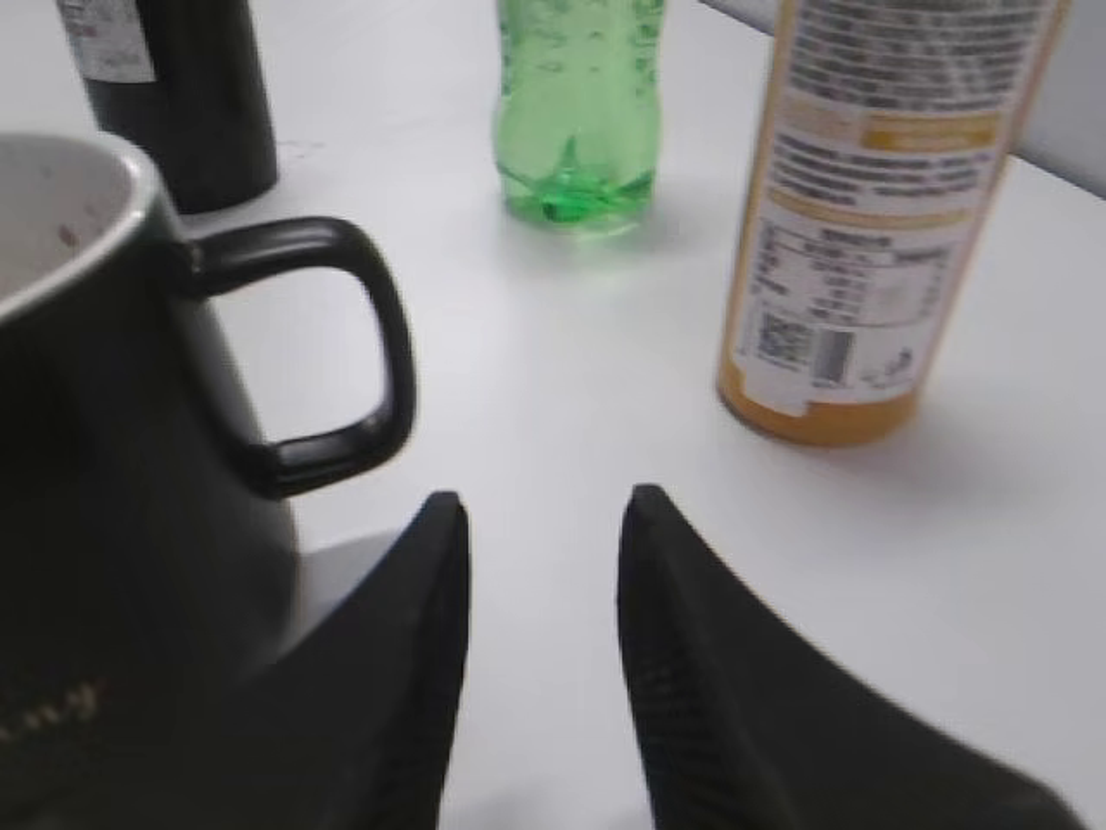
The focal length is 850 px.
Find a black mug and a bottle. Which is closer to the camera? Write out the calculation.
Black mug: pixel (147, 540), depth: about 12.8 cm
Bottle: pixel (578, 120), depth: about 27.9 cm
Comparison: 12.8 < 27.9
Closer to the camera: black mug
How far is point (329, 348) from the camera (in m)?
0.244
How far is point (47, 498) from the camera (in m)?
0.112
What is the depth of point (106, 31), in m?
0.282
